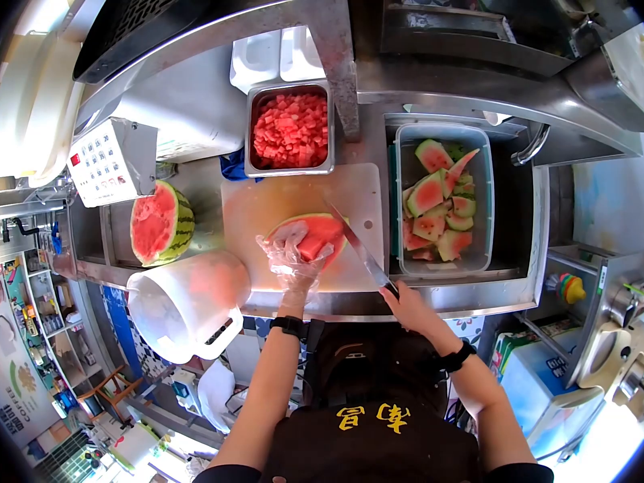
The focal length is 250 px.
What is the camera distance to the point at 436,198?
0.600 m

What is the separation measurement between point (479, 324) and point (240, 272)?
1516 millimetres

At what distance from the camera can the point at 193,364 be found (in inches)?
66.01

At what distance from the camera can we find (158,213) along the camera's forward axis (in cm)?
48.0

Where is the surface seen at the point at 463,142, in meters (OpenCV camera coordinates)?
(0.403, -0.278, 0.580)

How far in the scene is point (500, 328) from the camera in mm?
1254

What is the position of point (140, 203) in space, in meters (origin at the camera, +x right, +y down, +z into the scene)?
(-0.468, -0.092, 0.503)

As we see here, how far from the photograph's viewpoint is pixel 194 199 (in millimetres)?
630

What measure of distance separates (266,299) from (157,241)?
0.309m

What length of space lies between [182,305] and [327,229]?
29.8 centimetres

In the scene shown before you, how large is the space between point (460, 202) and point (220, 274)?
63.8cm

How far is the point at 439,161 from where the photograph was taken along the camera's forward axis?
23.84 inches

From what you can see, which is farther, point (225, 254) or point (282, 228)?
point (225, 254)

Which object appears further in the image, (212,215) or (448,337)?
(212,215)

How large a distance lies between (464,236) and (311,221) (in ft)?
1.471

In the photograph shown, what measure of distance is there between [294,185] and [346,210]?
13.0 cm

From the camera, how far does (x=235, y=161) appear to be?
1.770 ft

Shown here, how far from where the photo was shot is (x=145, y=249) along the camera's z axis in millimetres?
499

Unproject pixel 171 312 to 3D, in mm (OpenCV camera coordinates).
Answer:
(-340, 164, 468)

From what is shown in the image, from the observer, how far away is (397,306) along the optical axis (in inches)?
16.53

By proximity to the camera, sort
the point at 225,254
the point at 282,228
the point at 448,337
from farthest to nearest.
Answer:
the point at 225,254, the point at 282,228, the point at 448,337

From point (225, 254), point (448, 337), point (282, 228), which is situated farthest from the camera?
point (225, 254)
